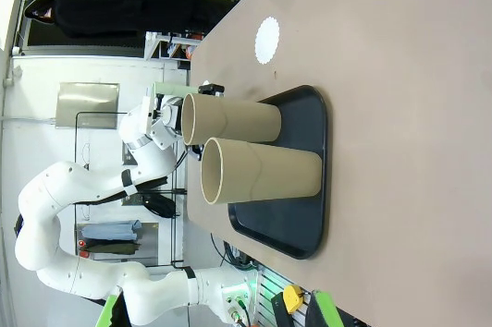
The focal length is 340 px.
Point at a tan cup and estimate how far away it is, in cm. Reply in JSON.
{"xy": [241, 171], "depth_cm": 39.8}
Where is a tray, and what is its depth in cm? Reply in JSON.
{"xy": [289, 225], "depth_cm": 54.3}
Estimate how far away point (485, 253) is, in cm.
22.5
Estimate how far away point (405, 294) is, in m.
0.32
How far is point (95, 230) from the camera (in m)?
3.76
